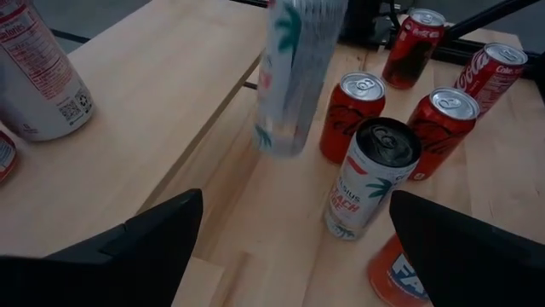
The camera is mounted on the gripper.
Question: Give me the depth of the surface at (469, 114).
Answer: Roughly 30.3 centimeters.

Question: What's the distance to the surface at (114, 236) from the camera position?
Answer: Roughly 6.6 centimeters.

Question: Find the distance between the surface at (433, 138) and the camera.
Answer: Roughly 32.3 centimeters.

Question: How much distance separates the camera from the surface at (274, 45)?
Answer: Roughly 20.7 centimeters.

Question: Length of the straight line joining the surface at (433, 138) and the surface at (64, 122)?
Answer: Roughly 37.2 centimeters.

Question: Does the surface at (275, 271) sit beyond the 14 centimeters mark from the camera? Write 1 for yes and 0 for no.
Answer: 1

